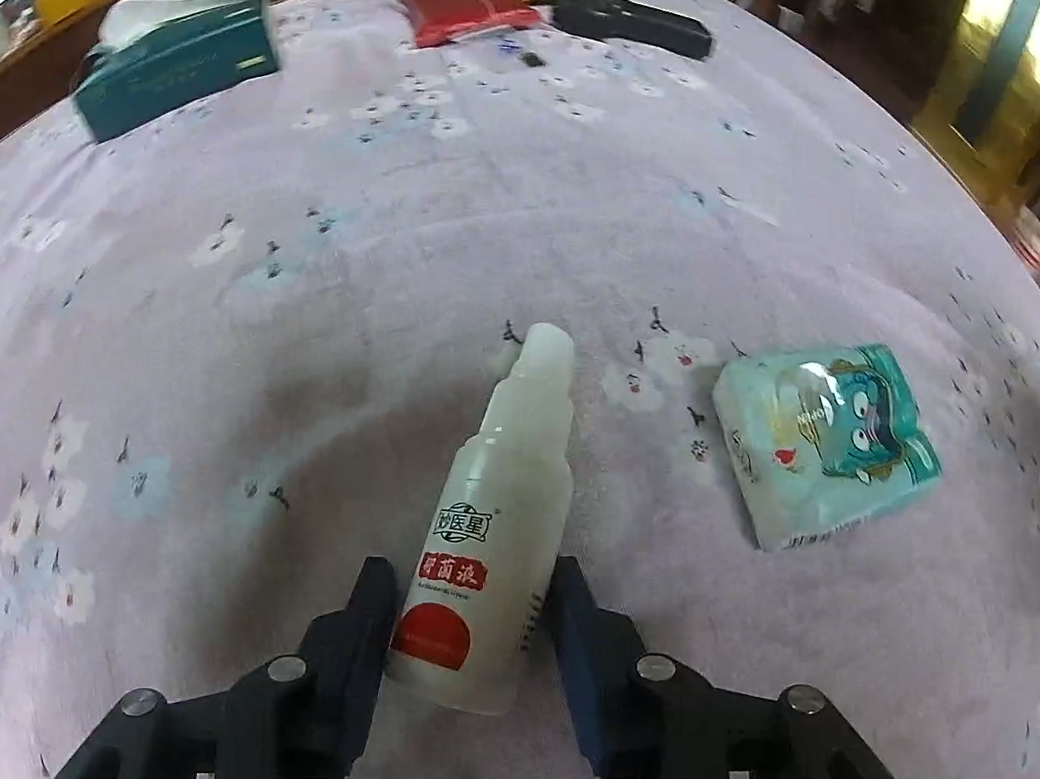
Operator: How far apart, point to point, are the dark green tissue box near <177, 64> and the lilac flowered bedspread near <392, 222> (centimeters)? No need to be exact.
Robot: 23 centimeters.
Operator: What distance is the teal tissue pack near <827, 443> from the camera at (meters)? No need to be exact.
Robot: 0.12 meters.
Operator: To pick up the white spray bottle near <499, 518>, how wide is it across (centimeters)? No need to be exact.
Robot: 3 centimeters.
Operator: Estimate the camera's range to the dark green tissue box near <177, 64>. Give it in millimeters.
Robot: 219 millimeters.
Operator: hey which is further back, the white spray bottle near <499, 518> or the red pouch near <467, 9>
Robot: The red pouch.
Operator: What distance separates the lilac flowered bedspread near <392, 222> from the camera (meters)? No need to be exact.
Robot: 0.18 meters.
